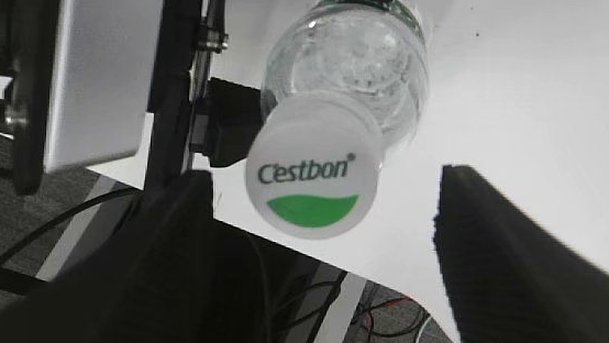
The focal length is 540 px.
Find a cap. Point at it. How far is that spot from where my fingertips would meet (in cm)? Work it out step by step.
Where the fingertips would meet: pixel (327, 208), depth ~ 12.1 cm
Cap: pixel (312, 181), depth ~ 12.1 cm
Forward = object depth - fingertip depth = 12.1 - 12.1 = 0.0 cm
Right of the fingertips ~ -0.3 cm
Down from the fingertips ~ -0.6 cm
Total distance = sqrt(forward**2 + right**2 + down**2) = sqrt(0.0**2 + (-0.3)**2 + (-0.6)**2) = 0.7 cm
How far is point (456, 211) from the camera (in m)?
0.10
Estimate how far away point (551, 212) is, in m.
0.31
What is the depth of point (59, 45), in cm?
12.5
